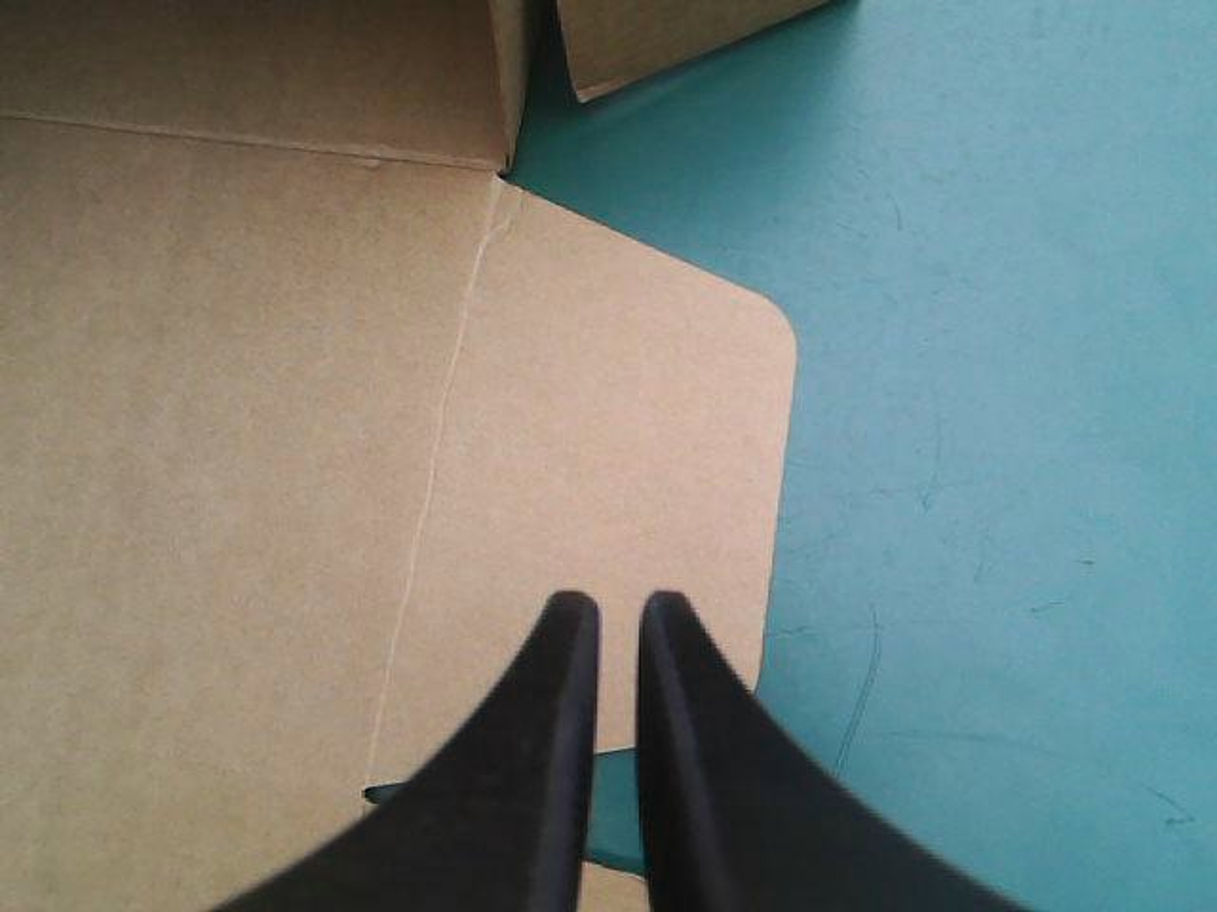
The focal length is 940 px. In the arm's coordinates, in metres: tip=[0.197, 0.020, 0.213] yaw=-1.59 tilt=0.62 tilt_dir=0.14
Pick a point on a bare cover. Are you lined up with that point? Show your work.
Bare cover: pixel (609, 437)
Going straight down, the gripper lands at: (661, 657)
Error right in the image ≈ -0.015 m
Error up in the image ≈ 0.061 m
Image right, in the arm's axes = (cos(yaw), sin(yaw)) = (cos(-1.59), sin(-1.59)) = (-0.019, -1.000)
Image up, in the arm's axes = (-sin(yaw), cos(yaw)) = (1.000, -0.019)
Move = error right × image right + error up × image up = -0.015 × (-0.019, -1.000) + 0.061 × (1.000, -0.019) = (0.061, 0.014) m
Target = tip + move = (0.197, 0.020) + (0.061, 0.014) = (0.258, 0.034) m
Length of the move = √(0.061² + 0.014²) = 0.063 m
Lined up (within 0.02 m)? 0.063 ≥ 0.02, so no
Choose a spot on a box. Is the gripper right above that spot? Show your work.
Box: pixel (231, 380)
Going straight down, the gripper lands at: (661, 657)
Error right in the image ≈ -0.131 m
Error up in the image ≈ 0.078 m
Image right, in the arm's axes = (cos(yaw), sin(yaw)) = (cos(-1.59), sin(-1.59)) = (-0.019, -1.000)
Image up, in the arm's axes = (-sin(yaw), cos(yaw)) = (1.000, -0.019)
Move = error right × image right + error up × image up = -0.131 × (-0.019, -1.000) + 0.078 × (1.000, -0.019) = (0.080, 0.130) m
Target = tip + move = (0.197, 0.020) + (0.080, 0.130) = (0.277, 0.150) m
Length of the move = √(0.080² + 0.130²) = 0.153 m
Lined up (within 0.02 m)? 0.153 ≥ 0.02, so no
